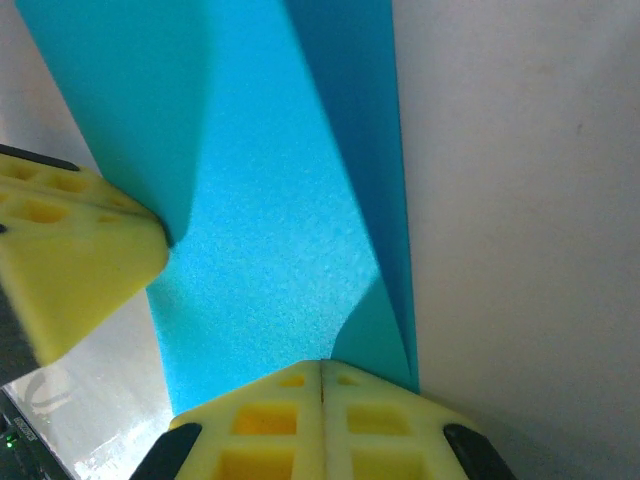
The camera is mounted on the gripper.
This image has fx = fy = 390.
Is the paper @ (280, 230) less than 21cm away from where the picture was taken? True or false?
true

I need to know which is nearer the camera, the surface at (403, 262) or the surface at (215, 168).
the surface at (403, 262)

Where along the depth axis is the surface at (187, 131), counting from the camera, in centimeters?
around 9.5cm

